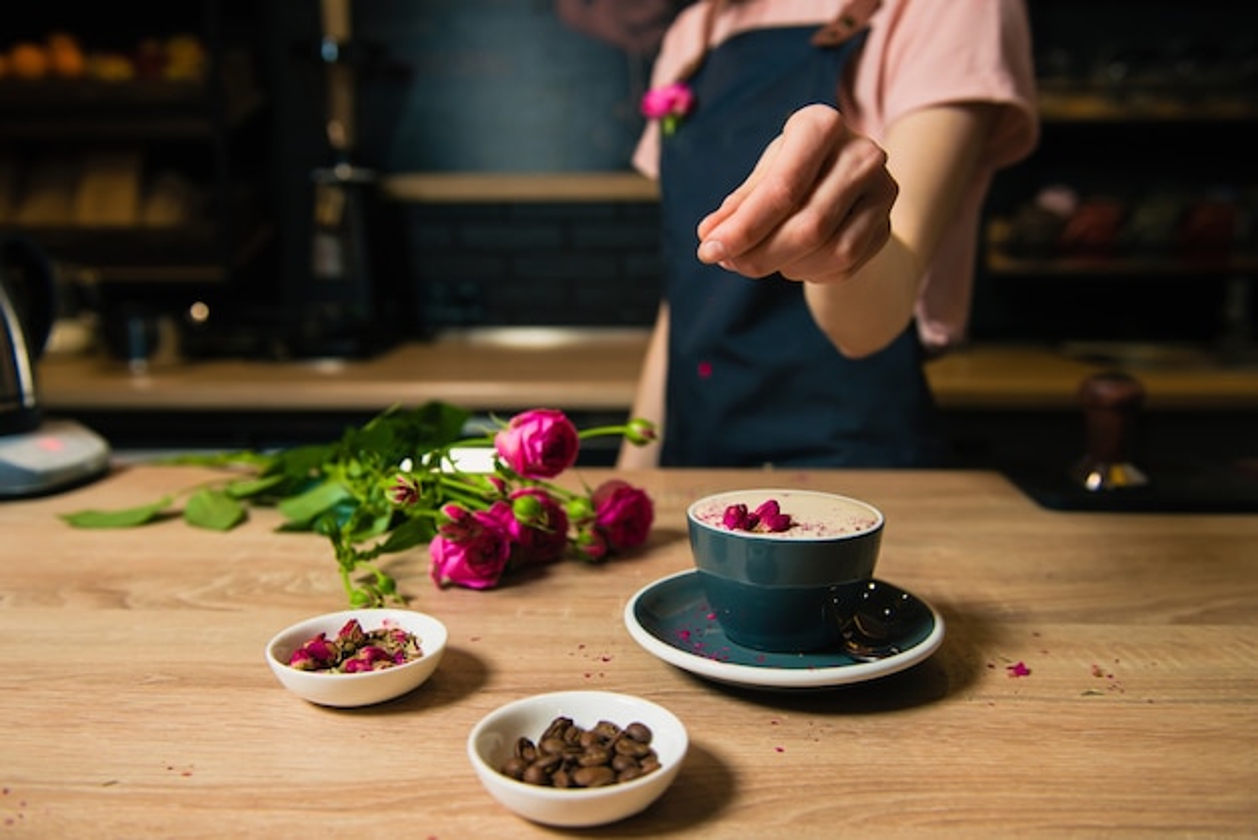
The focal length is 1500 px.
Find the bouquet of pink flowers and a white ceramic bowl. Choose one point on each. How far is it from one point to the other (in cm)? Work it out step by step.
Bouquet of pink flowers: at (425, 499), depth ≈ 91.6 cm
White ceramic bowl: at (585, 716), depth ≈ 68.1 cm
Offset across the image ≈ 13.6 cm
Depth offset = 91.6 - 68.1 = 23.5 cm
Straight-line distance = sqrt(offset across the image^2 + depth offset^2) = sqrt(13.6^2 + 23.5^2) = 27.2 cm
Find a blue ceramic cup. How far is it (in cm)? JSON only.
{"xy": [784, 565], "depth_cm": 72.3}
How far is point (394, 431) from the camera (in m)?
0.968
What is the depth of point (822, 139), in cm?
74.7
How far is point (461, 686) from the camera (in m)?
0.745
